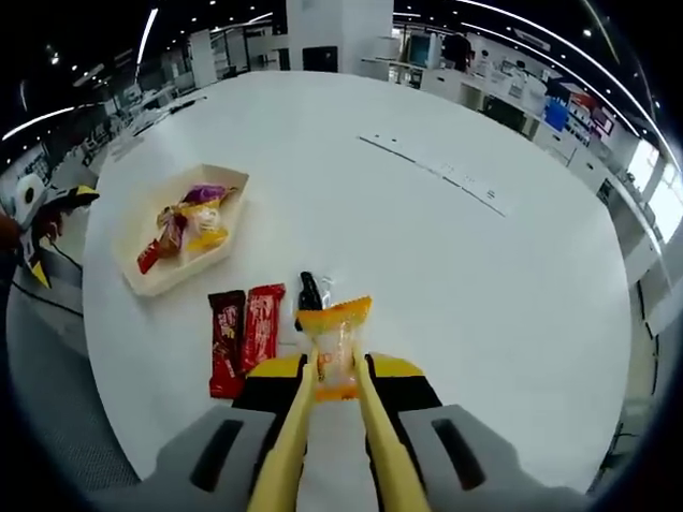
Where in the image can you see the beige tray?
(160, 279)

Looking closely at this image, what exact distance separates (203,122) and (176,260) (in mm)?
561

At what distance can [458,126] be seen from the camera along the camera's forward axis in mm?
484

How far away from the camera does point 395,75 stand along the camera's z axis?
2.53 metres

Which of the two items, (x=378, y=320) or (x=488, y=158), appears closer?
(x=378, y=320)

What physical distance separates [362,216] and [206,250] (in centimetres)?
18.3

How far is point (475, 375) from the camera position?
15.6cm

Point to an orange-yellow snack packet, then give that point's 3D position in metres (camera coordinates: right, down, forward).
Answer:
[336,339], at (-0.003, 0.049, 0.127)

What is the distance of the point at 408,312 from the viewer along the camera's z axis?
194mm

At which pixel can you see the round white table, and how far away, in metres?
(460, 266), 0.223 metres

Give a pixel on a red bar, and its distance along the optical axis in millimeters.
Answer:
(262, 325), 167 millimeters

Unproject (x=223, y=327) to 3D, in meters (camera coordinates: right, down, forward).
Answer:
(-0.100, 0.062, 0.169)

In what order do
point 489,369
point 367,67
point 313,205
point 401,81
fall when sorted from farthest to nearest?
1. point 401,81
2. point 367,67
3. point 313,205
4. point 489,369

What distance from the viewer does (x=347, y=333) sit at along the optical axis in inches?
5.12

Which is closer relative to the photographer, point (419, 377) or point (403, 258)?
point (419, 377)

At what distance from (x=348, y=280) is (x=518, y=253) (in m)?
0.23

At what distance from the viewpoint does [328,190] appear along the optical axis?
11.47 inches

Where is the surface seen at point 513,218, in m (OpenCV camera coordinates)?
(0.266, -0.058, 0.274)

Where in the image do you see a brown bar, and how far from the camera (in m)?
[226, 341], 0.162 m

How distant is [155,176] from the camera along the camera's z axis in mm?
346

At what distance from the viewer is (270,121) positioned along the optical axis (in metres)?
0.46

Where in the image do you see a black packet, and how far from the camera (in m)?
[308,289], 0.198 m

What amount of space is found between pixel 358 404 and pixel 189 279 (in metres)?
0.21
